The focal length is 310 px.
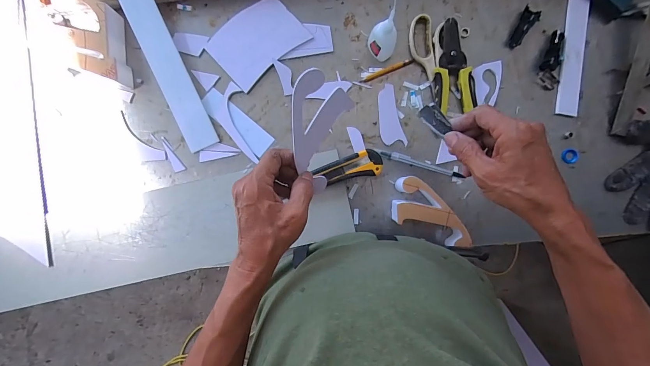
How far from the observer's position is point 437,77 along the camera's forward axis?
47.8 cm

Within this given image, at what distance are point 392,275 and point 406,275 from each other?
0.013m

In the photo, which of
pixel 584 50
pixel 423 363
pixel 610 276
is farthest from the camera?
pixel 584 50

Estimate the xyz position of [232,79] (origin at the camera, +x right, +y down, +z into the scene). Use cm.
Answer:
(-14.9, -16.6, 49.9)

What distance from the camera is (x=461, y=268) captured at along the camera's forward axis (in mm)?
385

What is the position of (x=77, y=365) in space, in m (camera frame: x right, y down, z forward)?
(-0.998, 0.734, 1.249)

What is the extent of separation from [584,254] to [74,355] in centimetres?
170.7

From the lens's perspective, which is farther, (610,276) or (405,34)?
(405,34)

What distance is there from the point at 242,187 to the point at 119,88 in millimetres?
340

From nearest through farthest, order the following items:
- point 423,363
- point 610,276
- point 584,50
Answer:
point 423,363
point 610,276
point 584,50

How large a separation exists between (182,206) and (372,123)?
0.333 m

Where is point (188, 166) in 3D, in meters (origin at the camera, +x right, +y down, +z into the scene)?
(-0.221, -0.028, 0.504)

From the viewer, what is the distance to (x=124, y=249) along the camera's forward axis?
50.0 cm

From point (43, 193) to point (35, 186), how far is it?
1.6 centimetres

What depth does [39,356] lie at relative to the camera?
1.274 meters

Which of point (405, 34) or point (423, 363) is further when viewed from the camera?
point (405, 34)

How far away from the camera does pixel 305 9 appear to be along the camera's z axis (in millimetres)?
497

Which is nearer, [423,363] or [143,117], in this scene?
[423,363]

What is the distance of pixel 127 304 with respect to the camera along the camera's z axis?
127.8cm

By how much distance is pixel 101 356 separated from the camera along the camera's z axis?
4.163 ft

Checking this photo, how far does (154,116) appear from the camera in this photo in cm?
50.3

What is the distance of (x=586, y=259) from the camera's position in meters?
0.264

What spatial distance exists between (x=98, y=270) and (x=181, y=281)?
84.1 cm
